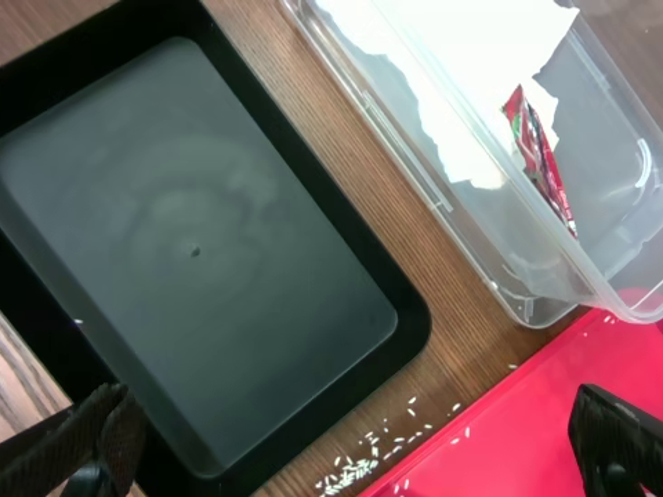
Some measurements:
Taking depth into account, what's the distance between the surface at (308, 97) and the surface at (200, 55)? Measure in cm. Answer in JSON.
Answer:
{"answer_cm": 7.7}
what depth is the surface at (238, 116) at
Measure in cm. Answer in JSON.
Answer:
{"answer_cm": 30.7}
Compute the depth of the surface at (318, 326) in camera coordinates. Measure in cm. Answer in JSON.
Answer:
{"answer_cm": 30.1}
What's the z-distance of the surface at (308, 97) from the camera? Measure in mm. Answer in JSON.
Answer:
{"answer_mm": 316}
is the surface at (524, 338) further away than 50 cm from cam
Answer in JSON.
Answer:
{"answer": false}
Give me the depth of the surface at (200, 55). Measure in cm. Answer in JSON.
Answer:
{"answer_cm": 30.8}
